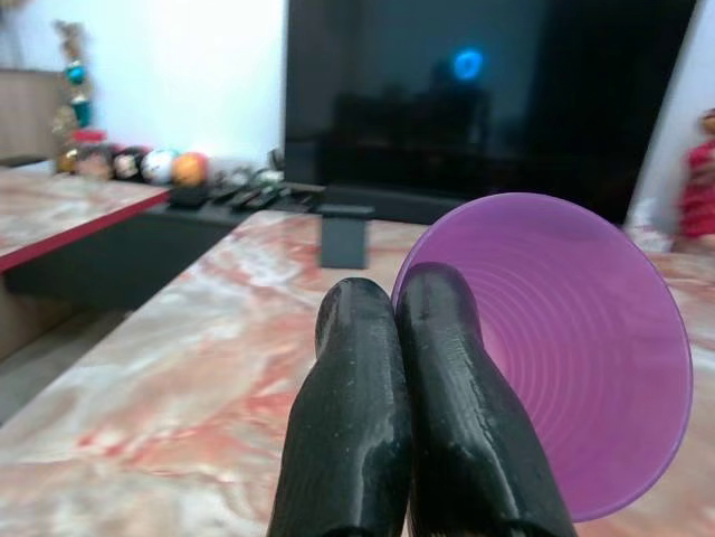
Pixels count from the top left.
How much deeper does the spot at (577, 405) sit in the image than the spot at (430, 336)? Tell me briefly. The spot at (577, 405) is 5.3 cm farther back.
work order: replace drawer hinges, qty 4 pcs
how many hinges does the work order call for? it calls for 4 pcs.
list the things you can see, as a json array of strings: ["purple cup", "black gripper fingers", "marble-patterned table", "large black screen", "round colourful objects", "red figure at the right edge"]
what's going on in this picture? a black two-fingered gripper is at the rim of a tilted purple cup above a marble-patterned table, with a big dark screen behind it.
Please report the distance between the lens and the spot at (255, 225). Tell me briefly. Depth: 75.8 cm.
How far away from the viewer does the purple cup at pixel (569, 357) sit? Tell me briefly. Maybe 13.8 cm.
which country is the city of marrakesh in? morocco
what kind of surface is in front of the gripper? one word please table
